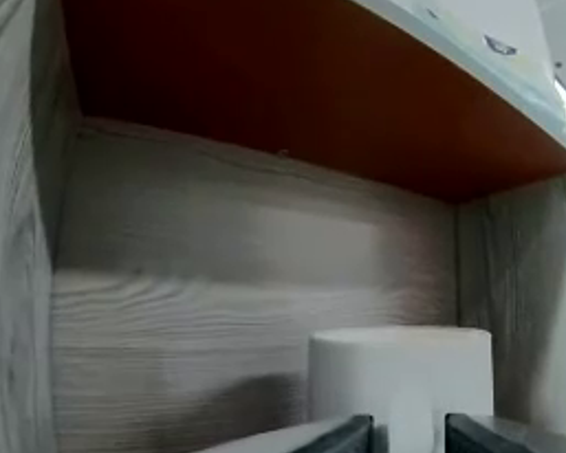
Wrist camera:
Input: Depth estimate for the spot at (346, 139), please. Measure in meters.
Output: About 0.199 m from the camera.
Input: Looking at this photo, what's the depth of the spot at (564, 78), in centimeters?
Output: 181.7 cm.
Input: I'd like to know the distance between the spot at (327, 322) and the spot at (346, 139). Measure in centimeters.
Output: Somewhere around 11.9 cm.
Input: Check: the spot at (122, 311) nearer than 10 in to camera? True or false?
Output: True.
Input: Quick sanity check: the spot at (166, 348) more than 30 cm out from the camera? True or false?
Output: False.
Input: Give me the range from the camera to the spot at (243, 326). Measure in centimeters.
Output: Looks like 19.8 cm.
